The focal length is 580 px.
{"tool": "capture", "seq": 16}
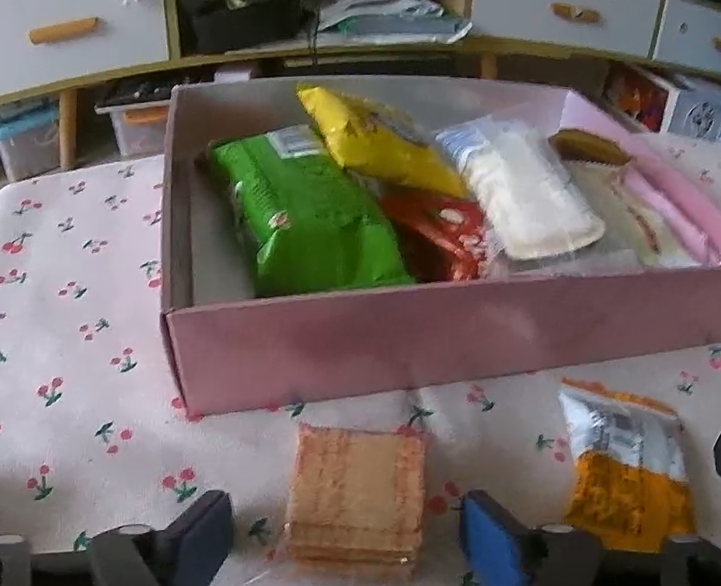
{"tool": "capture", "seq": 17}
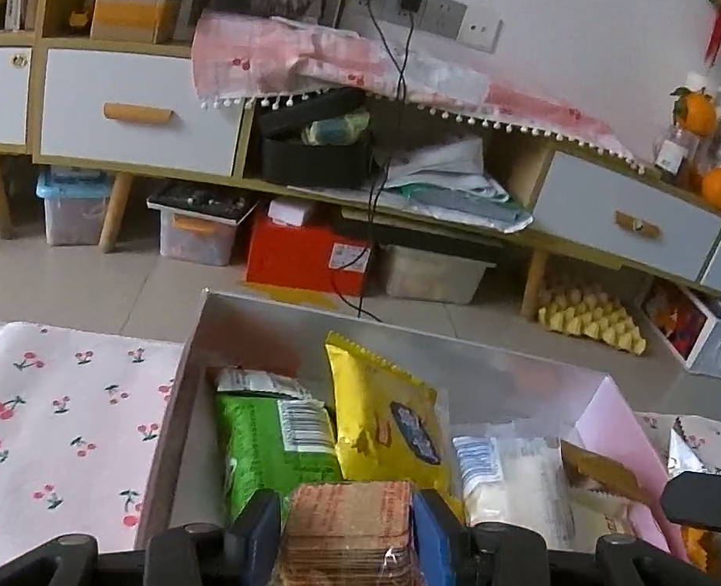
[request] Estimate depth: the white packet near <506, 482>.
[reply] 21.4 cm.
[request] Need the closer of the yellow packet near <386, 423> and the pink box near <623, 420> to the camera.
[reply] It looks like the yellow packet is nearer.
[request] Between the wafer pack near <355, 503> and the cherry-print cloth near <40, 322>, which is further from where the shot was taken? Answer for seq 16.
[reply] The cherry-print cloth is the farther one.
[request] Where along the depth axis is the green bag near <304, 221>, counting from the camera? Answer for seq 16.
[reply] Close to 19.4 cm.
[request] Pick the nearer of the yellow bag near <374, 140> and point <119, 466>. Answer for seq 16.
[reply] That would be point <119, 466>.
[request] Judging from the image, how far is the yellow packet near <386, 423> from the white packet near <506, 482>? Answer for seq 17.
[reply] Close to 5.3 cm.
